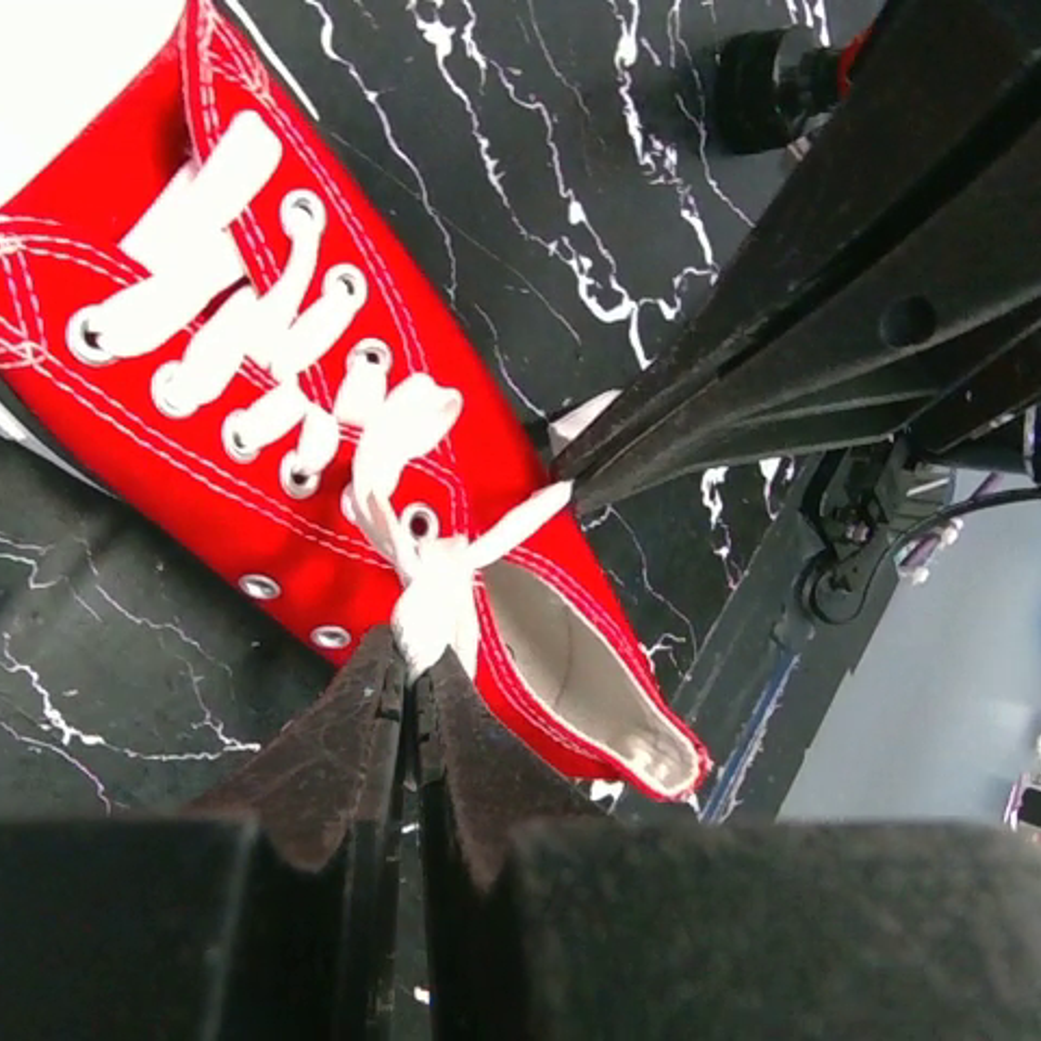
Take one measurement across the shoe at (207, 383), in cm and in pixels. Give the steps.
Physical size: about 7.7 cm
Endpoints: (84, 478), (396, 240)
Size in pixels = sqrt((396 - 84)^2 + (478 - 240)^2) = 392 px
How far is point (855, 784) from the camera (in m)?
0.506
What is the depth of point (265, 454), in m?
0.176
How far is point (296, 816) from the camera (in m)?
0.076
